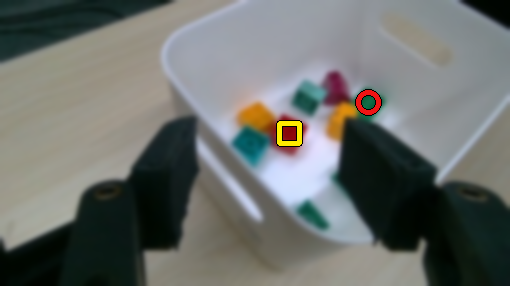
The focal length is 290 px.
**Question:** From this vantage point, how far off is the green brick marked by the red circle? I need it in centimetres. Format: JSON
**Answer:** {"answer_cm": 34.8}

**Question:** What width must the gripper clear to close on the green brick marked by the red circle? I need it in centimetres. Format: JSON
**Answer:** {"answer_cm": 3.1}

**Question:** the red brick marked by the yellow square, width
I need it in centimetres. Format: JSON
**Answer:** {"answer_cm": 3.1}

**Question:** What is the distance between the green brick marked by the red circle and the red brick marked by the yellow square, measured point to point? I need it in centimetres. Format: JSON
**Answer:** {"answer_cm": 11.0}

